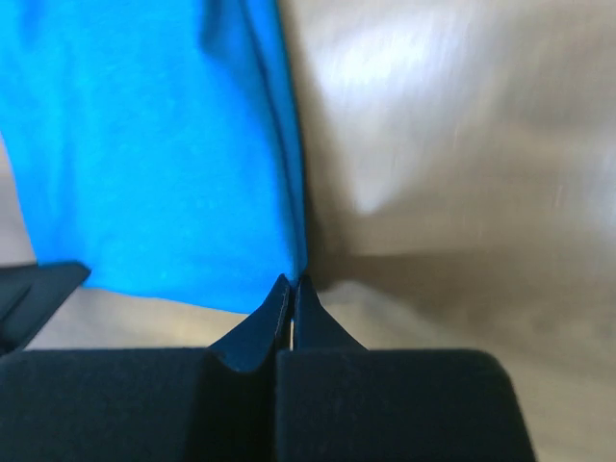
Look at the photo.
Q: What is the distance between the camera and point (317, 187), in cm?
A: 14.5 centimeters
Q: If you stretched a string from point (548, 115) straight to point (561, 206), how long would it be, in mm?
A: 25 millimeters
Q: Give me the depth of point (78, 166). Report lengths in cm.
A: 21.8 centimeters
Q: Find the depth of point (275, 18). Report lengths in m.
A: 0.125 meters
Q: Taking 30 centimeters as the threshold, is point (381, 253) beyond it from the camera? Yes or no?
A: no
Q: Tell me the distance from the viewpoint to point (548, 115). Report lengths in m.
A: 0.097 meters
